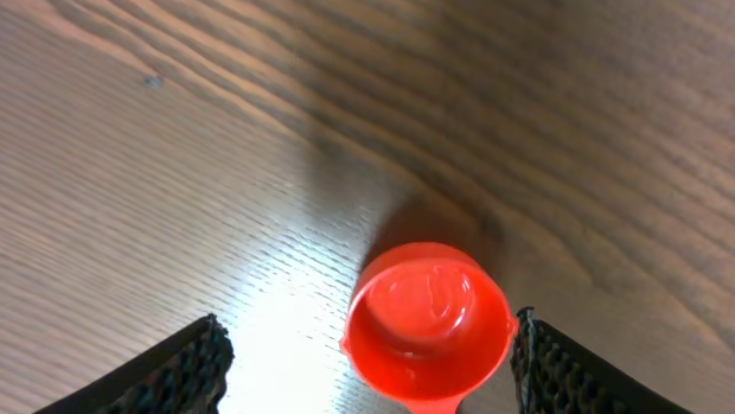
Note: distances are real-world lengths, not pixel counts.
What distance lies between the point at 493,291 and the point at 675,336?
0.350 feet

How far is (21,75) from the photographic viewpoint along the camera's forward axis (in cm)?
16.7

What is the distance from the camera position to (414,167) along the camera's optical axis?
170mm

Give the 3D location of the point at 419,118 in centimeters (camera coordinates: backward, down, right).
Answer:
(-16.7, -3.9, 2.2)

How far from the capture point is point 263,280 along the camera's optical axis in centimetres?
17.8

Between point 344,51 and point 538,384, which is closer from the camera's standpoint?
point 538,384

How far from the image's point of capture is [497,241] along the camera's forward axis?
0.174 meters

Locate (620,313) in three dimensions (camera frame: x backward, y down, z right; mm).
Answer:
(-177, 50, 118)

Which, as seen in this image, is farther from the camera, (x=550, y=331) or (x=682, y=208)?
(x=682, y=208)

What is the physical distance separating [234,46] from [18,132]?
0.104m

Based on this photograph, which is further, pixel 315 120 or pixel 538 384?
pixel 315 120

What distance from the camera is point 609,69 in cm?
16.3

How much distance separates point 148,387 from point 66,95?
0.523 ft

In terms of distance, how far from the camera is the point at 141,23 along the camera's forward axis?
0.164m

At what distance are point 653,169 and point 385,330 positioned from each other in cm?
14.0

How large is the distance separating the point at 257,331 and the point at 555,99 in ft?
0.560

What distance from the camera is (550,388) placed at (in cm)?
8.0

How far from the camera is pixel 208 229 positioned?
17.5cm

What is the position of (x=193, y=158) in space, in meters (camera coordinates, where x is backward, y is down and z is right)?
(-0.171, -0.022, -0.077)

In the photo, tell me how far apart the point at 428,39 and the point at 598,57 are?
7.3cm

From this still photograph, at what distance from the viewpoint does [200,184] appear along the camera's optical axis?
0.173 metres
